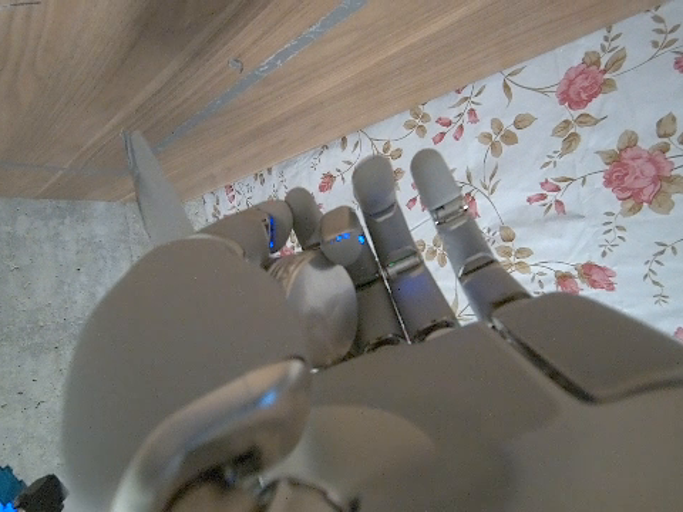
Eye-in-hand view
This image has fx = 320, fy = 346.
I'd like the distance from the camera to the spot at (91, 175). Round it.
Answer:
58 cm.
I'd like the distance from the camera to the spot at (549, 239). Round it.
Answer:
42 cm.
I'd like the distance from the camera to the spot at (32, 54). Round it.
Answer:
27 cm.
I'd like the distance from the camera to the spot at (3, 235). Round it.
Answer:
59 cm.
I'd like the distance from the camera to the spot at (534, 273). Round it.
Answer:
44 cm.
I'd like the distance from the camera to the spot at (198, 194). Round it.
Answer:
82 cm.
